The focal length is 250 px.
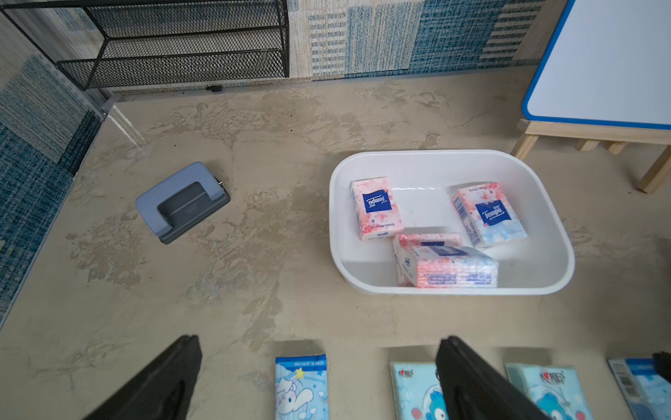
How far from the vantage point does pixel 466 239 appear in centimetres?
33.1

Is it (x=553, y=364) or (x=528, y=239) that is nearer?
(x=553, y=364)

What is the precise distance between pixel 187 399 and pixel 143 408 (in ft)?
0.09

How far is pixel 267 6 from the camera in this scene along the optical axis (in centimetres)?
39.5

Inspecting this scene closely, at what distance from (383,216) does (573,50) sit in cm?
25.3

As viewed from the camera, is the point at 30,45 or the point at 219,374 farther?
the point at 30,45

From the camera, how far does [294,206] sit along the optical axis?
1.162ft

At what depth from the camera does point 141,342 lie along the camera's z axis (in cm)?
27.3

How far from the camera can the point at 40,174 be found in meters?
0.38

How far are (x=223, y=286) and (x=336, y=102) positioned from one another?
0.34 metres

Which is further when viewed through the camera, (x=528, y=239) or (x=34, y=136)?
(x=34, y=136)

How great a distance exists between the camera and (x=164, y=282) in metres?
0.30

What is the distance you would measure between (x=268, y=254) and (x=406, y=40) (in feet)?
1.41

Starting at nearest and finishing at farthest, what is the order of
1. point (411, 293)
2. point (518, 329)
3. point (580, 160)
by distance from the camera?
point (411, 293) → point (518, 329) → point (580, 160)

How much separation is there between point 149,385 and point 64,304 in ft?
1.18

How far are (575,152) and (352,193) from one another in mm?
349

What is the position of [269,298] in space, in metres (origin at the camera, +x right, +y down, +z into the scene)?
(-0.080, 0.098, 0.297)

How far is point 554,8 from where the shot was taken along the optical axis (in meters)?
0.45

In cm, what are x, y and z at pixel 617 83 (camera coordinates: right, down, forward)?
(29.6, -12.4, 28.0)

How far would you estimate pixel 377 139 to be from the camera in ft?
1.35

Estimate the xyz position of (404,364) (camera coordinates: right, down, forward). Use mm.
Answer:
(65, 139, 249)

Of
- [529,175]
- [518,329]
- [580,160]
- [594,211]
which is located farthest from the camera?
[580,160]

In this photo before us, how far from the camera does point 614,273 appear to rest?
0.32 metres
